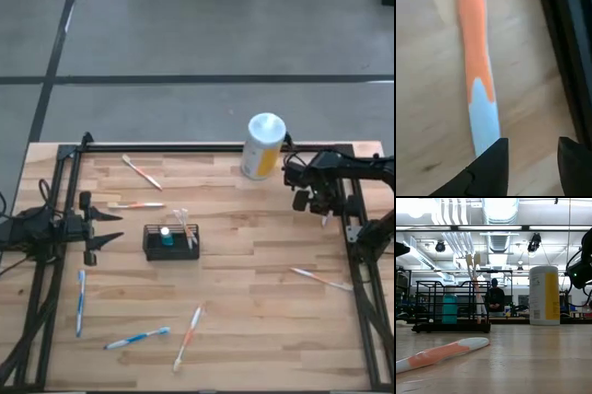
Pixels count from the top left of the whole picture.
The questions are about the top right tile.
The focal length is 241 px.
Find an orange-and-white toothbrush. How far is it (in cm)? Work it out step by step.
Location: (476, 66)
Opposite edges: (464, 68), (490, 65)
Apparent size = √((490 - 464)² + (68 - 65)²) = 26 px
Physical size ≈ 1.2 cm
Depth = focal length · physical size / apparent size = 241 · 1.2 / 26 = 11.1 cm
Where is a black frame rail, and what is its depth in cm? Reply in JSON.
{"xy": [576, 60], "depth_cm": 12.0}
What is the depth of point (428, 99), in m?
0.108
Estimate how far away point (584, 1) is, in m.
0.110
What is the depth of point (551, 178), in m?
0.156
